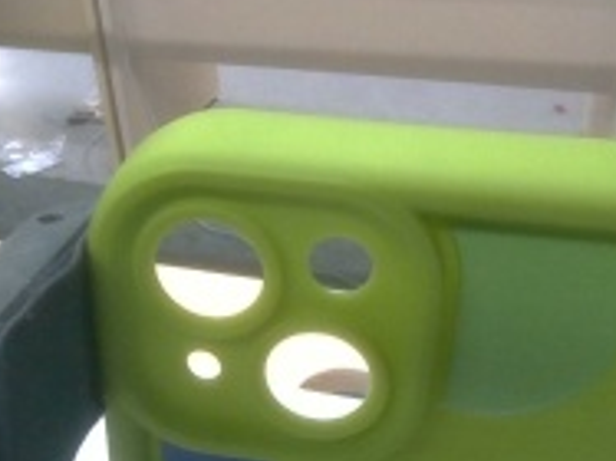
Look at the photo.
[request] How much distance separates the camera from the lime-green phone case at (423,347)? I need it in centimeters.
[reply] Roughly 7.2cm from the viewpoint.
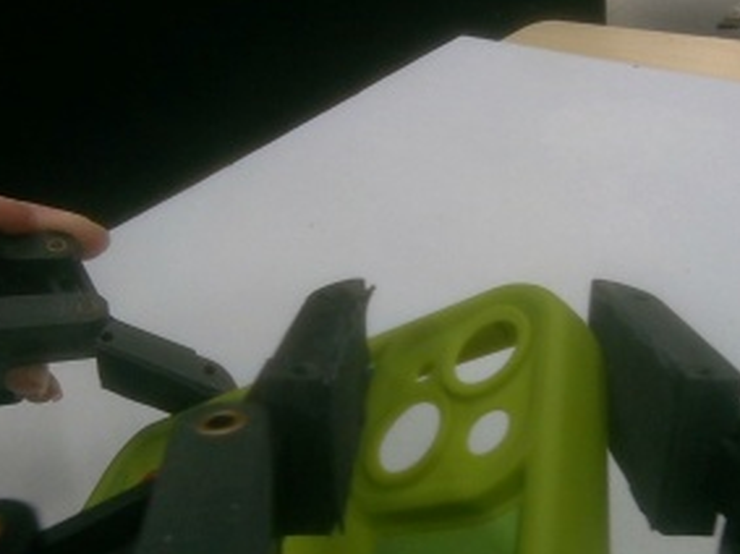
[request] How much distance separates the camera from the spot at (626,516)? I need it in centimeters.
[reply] Roughly 16.6cm from the viewpoint.
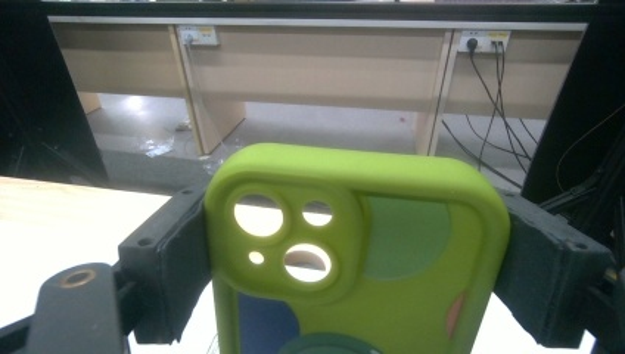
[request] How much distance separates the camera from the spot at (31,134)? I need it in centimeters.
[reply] Roughly 121.6cm from the viewpoint.
